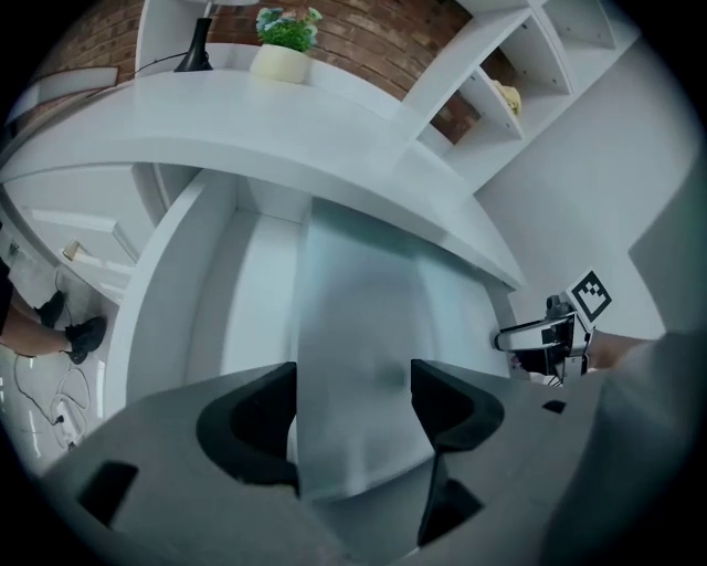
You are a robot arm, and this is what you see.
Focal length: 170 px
Depth of point (x=358, y=175) from the viewer, in meters?
Answer:
0.095m
How far does point (x=352, y=167) lie from the point of view of this shot, in meters?
Answer:
0.097m
Work out how far point (x=424, y=152) is from the camera's viewpoint. Measure in meters.
Answer:
0.334m
